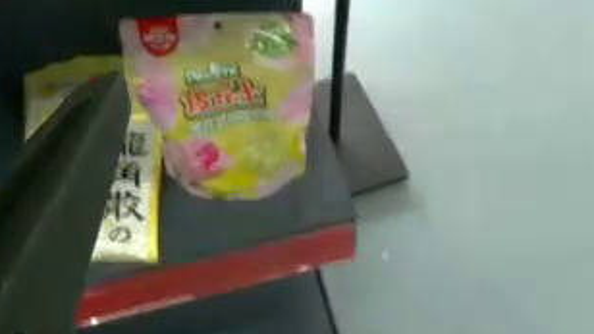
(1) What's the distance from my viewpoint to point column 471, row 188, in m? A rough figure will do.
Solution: 1.3 metres
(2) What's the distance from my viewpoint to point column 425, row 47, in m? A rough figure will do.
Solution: 1.6 metres
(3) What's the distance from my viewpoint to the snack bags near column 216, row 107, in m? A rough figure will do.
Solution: 0.6 metres
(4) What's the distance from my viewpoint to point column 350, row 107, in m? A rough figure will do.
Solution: 1.4 metres
